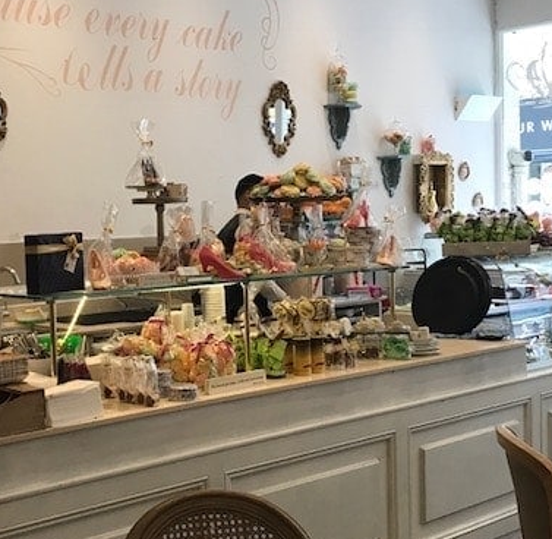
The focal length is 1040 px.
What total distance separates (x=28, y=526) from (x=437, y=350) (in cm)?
203

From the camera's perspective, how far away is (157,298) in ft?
13.9

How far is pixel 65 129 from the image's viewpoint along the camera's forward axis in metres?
5.69

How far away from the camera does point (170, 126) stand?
6176 millimetres

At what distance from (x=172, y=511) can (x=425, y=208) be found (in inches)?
235

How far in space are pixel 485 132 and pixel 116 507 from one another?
5.86 m

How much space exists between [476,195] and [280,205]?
4110mm

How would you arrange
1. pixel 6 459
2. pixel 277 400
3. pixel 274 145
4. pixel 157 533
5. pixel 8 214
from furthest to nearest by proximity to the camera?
1. pixel 274 145
2. pixel 8 214
3. pixel 277 400
4. pixel 6 459
5. pixel 157 533

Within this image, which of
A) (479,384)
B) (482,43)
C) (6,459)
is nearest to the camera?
(6,459)

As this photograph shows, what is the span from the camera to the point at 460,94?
26.6 feet

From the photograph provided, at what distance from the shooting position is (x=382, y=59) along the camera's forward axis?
7.46 m

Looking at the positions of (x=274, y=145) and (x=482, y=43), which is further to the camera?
(x=482, y=43)

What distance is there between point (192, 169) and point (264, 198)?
2.19 meters

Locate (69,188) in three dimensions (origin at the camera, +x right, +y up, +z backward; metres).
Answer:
(-1.13, 0.45, -5.72)

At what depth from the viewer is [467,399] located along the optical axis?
4484 millimetres

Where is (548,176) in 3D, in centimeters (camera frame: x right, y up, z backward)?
(226, 77, -857)

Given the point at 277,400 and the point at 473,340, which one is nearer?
the point at 277,400

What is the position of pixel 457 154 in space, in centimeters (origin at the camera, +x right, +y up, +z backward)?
(142, 90, -809)

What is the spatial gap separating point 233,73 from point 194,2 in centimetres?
51

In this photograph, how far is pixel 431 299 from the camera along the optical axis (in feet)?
16.4

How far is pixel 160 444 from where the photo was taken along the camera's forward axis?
337 centimetres

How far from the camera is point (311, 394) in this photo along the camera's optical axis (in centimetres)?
384

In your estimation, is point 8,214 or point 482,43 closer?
point 8,214
